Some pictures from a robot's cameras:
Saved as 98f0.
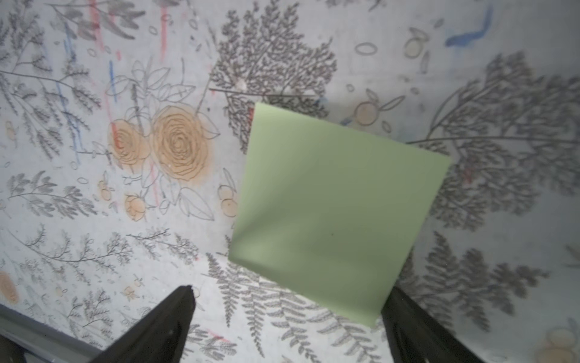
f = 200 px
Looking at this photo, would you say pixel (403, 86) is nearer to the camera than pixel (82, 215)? yes
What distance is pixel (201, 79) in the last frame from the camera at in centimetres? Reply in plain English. From the lens, pixel (201, 79) in the last frame is about 10.2 cm away.
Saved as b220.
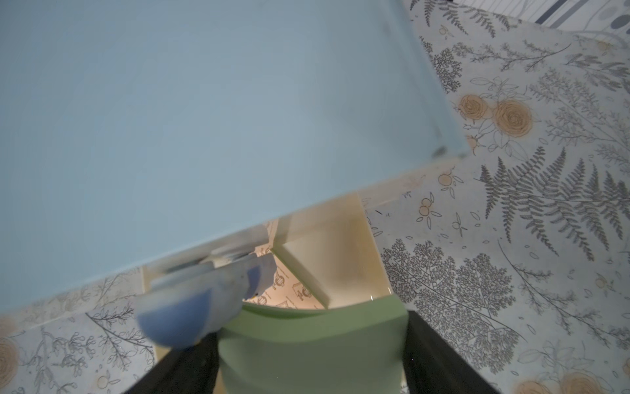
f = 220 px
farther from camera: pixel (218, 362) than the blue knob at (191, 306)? yes
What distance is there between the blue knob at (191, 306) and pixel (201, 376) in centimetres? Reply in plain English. Between the blue knob at (191, 306) and pixel (201, 376), the distance is 3.9 cm.
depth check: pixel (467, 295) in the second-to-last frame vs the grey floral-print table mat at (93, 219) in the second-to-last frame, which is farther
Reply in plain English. When pixel (467, 295) in the second-to-last frame and the grey floral-print table mat at (93, 219) in the second-to-last frame are compared by camera distance, the farther is the grey floral-print table mat at (93, 219) in the second-to-last frame.
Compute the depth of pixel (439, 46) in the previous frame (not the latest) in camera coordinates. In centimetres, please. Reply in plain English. Measured from the camera, pixel (439, 46) in the previous frame (not the latest) is 7.3 cm away.
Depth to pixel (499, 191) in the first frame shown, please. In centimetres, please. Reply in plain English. Seen from the camera, pixel (499, 191) in the first frame shown lies at a depth of 7.7 cm.
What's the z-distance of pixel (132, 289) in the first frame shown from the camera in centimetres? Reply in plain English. Measured from the camera, pixel (132, 289) in the first frame shown is 15.6 cm away.
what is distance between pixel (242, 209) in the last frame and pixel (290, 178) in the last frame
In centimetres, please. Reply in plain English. Pixel (290, 178) in the last frame lies at a distance from pixel (242, 209) in the last frame of about 1.1 cm.
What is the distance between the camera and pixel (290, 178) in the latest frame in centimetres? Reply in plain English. Relative to the camera, pixel (290, 178) in the latest frame sits at a depth of 4.7 cm.
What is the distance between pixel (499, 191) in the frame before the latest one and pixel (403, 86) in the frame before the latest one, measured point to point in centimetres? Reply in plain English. Going straight from pixel (499, 191) in the frame before the latest one to pixel (403, 86) in the frame before the latest one covers 5.2 cm.
